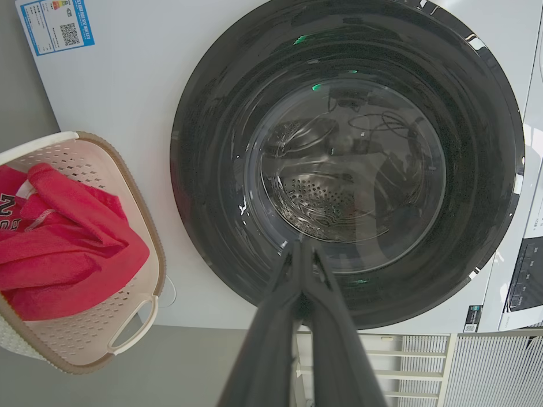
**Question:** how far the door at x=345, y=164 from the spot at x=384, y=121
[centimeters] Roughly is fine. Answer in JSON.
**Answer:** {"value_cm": 8}

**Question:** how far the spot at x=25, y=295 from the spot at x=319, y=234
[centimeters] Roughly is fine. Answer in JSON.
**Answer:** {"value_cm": 37}

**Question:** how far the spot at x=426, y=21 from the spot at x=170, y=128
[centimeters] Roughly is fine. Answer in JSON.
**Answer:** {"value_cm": 34}

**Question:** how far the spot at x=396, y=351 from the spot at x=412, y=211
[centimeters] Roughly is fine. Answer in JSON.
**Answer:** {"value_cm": 117}

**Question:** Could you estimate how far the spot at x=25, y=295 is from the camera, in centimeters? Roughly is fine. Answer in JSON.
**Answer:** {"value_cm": 34}

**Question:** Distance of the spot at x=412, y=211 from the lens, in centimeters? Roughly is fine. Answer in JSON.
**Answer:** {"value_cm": 39}

